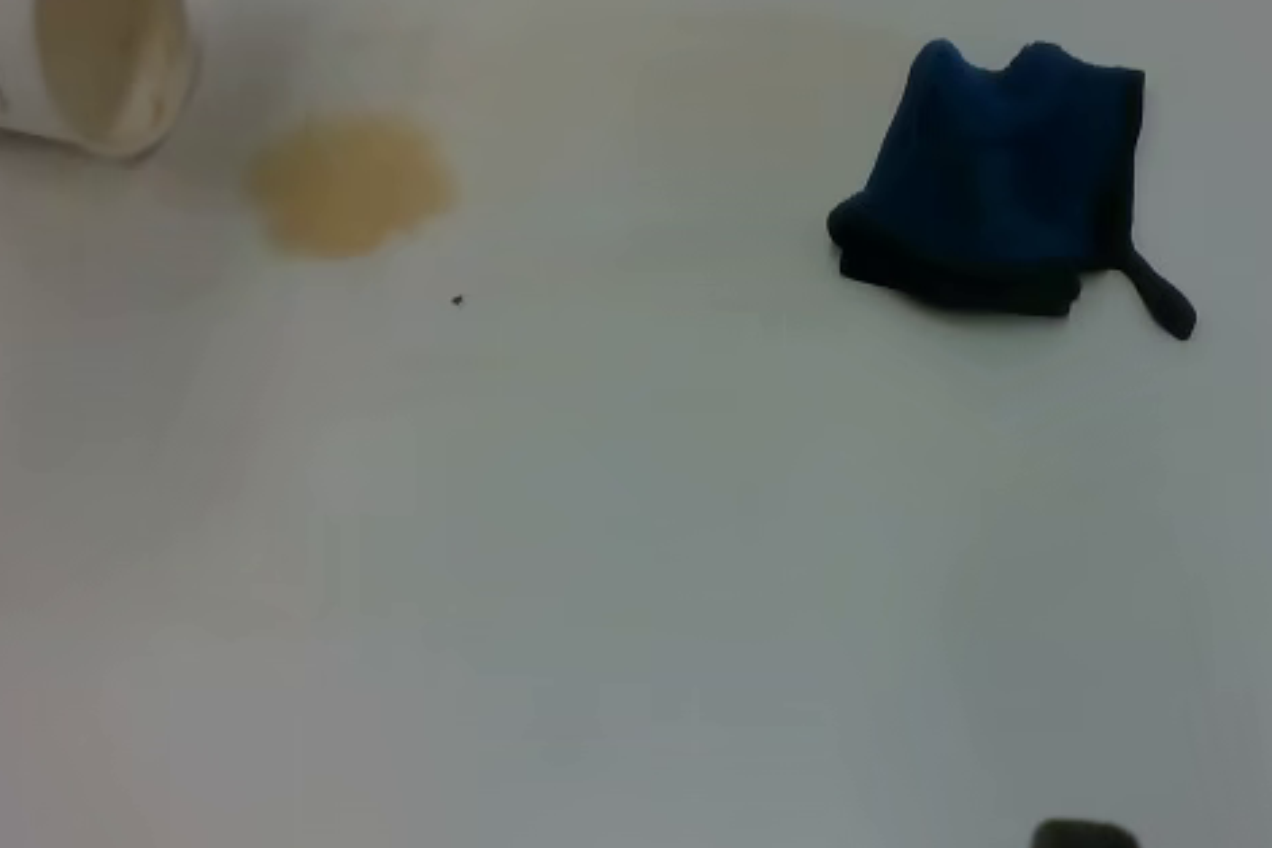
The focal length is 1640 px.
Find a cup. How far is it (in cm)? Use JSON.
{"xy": [76, 33], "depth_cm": 61.1}
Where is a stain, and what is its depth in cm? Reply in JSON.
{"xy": [352, 182], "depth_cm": 62.6}
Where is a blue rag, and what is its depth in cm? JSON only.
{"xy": [1000, 190], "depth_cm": 60.5}
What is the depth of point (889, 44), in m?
0.663
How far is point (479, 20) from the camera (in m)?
0.672
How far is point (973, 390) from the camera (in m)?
0.573
